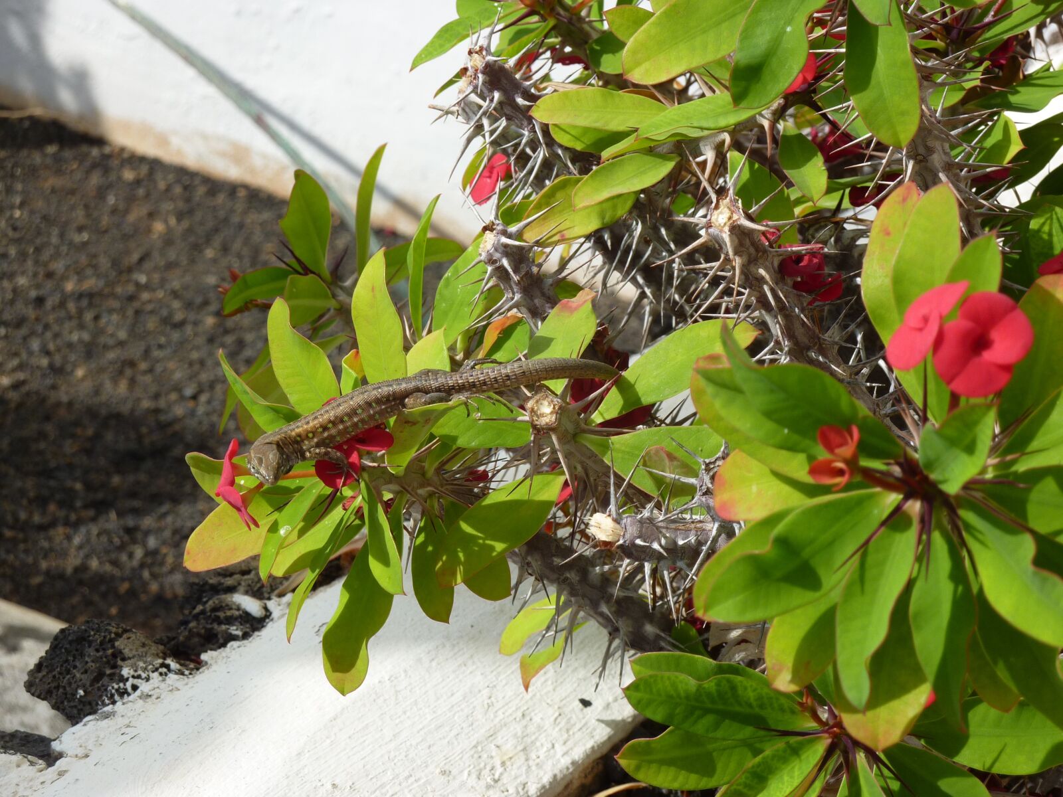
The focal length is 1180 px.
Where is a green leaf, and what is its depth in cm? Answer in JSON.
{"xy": [791, 558], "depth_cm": 29.3}
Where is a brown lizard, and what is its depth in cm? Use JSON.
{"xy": [394, 402], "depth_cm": 38.4}
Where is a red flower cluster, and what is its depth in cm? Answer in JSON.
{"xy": [963, 339], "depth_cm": 27.5}
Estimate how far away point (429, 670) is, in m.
0.539
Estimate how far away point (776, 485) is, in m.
0.318
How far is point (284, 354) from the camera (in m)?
0.401
